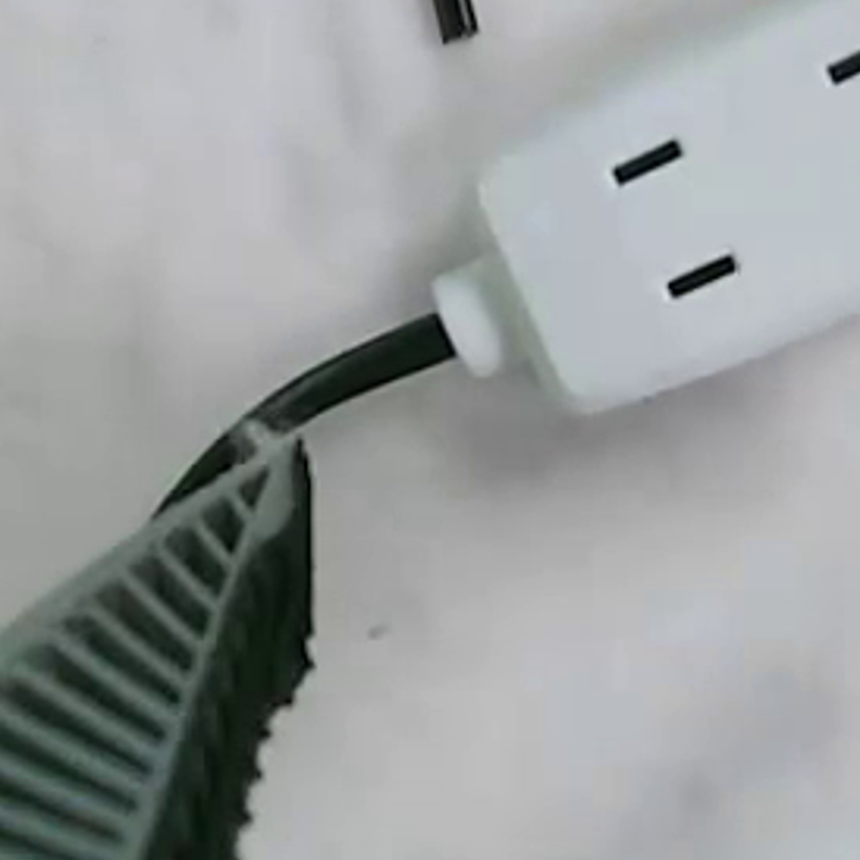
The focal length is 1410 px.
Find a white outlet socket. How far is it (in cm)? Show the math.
Position in the image: (764, 186)
Endpoints: (657, 62), (782, 346)
Span in the image = √((782 - 657)² + (346 - 62)²) = 310 px
Real span ≈ 2.9 cm
Depth = focal length × real span / span in the image = 1410 × 2.9 / 310 = 13.2 cm
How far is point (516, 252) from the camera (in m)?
0.13
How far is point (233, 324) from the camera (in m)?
0.16
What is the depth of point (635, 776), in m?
0.15
